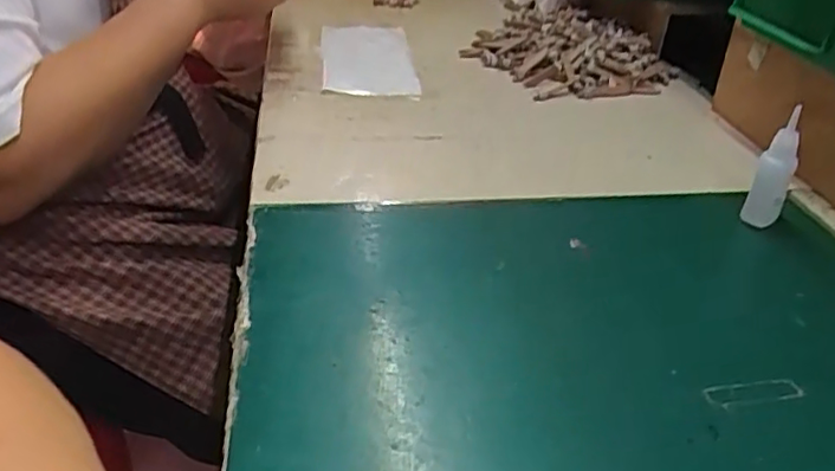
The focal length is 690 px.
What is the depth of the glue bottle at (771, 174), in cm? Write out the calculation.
Endpoints: (801, 103), (755, 228)
Physical span ≈ 9.1 cm
Span in the image = √((801 − 755)² + (228 − 103)²) = 133 px
Distance from the camera = focal length × physical span ÷ span in the image = 690 × 9.1 ÷ 133 = 47.2 cm
